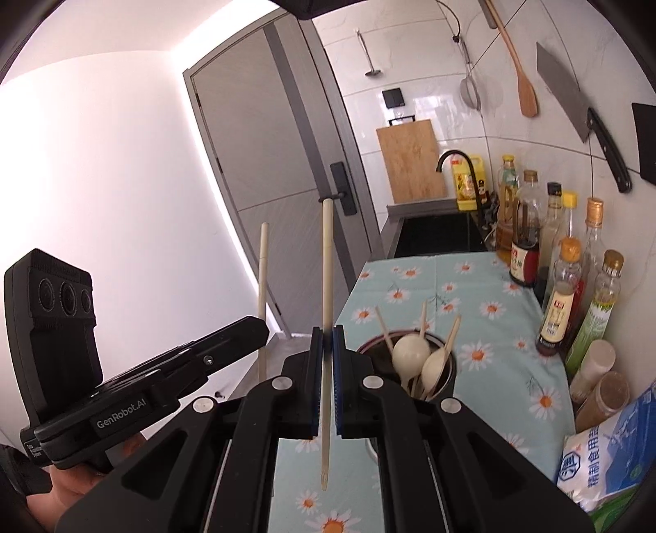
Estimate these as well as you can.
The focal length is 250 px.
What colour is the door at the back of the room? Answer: The door is grey with a darker vertical stripe.
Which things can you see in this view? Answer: I can see a door, a sink with a black tap, a wooden cutting board, a cleaver, several bottles, a flowery tablecloth, a pot holding spoons, and a gripper holding a wooden stick.
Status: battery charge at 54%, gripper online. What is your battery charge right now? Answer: 54%
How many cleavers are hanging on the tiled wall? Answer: One cleaver
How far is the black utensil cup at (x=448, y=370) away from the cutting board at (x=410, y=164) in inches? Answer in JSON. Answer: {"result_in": 40.0}
